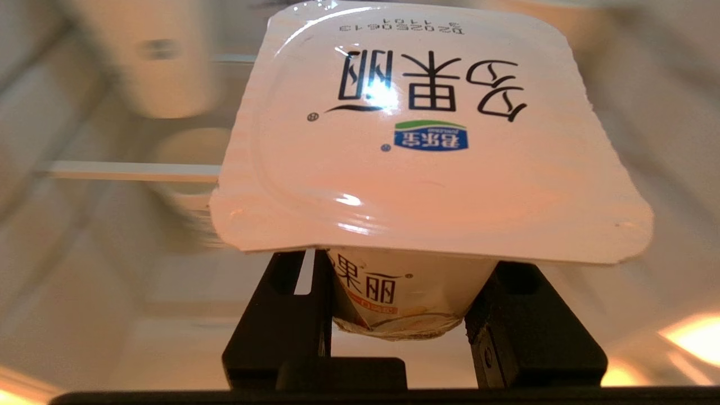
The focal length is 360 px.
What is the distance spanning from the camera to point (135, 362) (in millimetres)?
275

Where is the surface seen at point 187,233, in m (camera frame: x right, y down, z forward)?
(-0.154, 0.026, 0.325)

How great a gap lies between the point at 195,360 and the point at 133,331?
58 mm

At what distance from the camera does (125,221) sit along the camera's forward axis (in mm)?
284

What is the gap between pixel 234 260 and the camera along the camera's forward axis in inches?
13.08

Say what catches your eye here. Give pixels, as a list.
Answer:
- cup [427, 140]

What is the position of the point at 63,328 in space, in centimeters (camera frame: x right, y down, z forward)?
(-18.7, 7.9, 23.0)

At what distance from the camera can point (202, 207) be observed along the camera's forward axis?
0.29 meters

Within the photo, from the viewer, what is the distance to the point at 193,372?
27.3 cm

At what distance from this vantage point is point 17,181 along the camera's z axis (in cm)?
19.0

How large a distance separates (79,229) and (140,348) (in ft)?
0.35

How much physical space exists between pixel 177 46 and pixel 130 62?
0.084ft

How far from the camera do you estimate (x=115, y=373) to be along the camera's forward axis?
27.0cm

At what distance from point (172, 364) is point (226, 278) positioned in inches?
2.99

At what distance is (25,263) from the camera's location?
199 millimetres

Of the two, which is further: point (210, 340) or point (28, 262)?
point (210, 340)

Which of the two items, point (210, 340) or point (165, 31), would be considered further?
point (210, 340)

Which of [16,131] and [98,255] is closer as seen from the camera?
[16,131]
